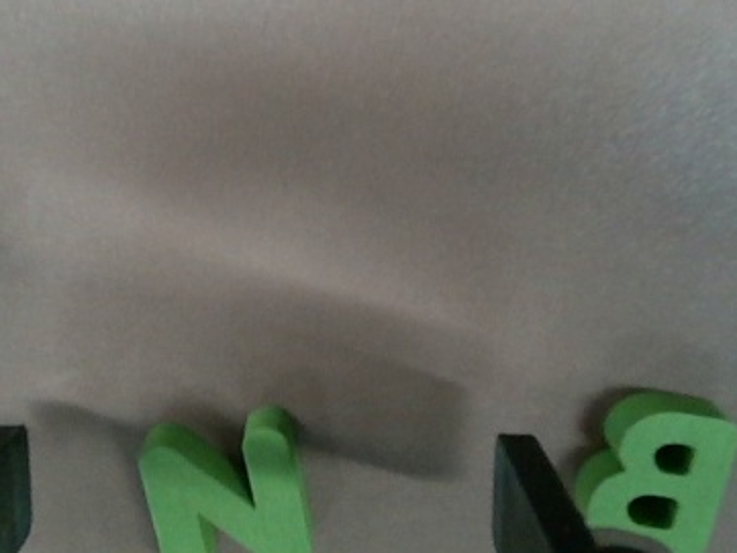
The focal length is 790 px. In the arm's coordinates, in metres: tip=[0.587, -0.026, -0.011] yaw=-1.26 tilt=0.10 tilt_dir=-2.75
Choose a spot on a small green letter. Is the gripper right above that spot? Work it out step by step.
Small green letter: at (658, 488)
Spot straight below the gripper: (262, 470)
Gap right in the image ≈ 0.077 m
Gap up in the image ≈ 0.003 m
Image right, in the arm's axes = (cos(yaw), sin(yaw)) = (cos(-1.26), sin(-1.26)) = (0.306, -0.952)
Image up, in the arm's axes = (-sin(yaw), cos(yaw)) = (0.952, 0.306)
Move = gap right * image right + gap up * image up = 0.077 * (0.306, -0.952) + 0.003 * (0.952, 0.306) = (0.026, -0.072) m
Target = tip + move = (0.587, -0.026) + (0.026, -0.072) = (0.613, -0.098) m
Length of the move = sqrt(0.026^2 + (-0.072)^2) = 0.077 m
Lined up (within 0.02 m)? 0.077 >= 0.02, so no
